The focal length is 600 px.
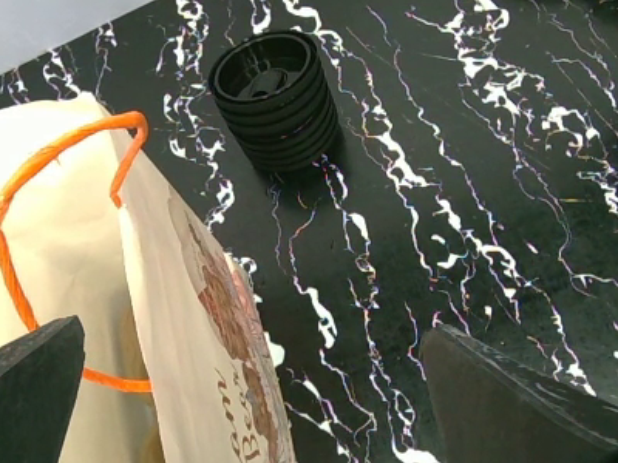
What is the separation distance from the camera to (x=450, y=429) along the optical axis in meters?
0.13

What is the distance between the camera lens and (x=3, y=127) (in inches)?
10.94

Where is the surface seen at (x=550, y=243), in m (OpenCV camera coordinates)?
(0.182, 0.009, 0.472)

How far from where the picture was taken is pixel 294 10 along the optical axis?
23.91 inches

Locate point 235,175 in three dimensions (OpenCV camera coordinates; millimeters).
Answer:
(-67, -51, 549)

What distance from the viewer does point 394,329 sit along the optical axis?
0.47 metres

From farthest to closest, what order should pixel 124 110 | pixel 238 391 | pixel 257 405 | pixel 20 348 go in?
pixel 124 110 → pixel 257 405 → pixel 238 391 → pixel 20 348

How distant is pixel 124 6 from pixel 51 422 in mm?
615

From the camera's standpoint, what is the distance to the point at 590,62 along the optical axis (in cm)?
52.2

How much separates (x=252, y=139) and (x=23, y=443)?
0.40 m

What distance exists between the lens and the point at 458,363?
0.413 ft

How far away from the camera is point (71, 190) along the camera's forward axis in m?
0.34

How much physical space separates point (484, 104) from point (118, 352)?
1.198 feet

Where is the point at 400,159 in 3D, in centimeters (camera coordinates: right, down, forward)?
(7.7, -6.0, 52.3)

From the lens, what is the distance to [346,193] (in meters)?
0.52

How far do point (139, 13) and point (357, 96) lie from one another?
0.27 metres

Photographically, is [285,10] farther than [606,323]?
Yes

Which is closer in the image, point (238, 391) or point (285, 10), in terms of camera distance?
point (238, 391)

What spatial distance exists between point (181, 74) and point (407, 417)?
39.2 centimetres

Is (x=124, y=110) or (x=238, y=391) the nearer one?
(x=238, y=391)

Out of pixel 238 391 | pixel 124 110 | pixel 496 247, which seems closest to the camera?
pixel 238 391

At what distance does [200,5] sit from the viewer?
2.085 feet

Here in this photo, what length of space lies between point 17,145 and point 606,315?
1.319 ft
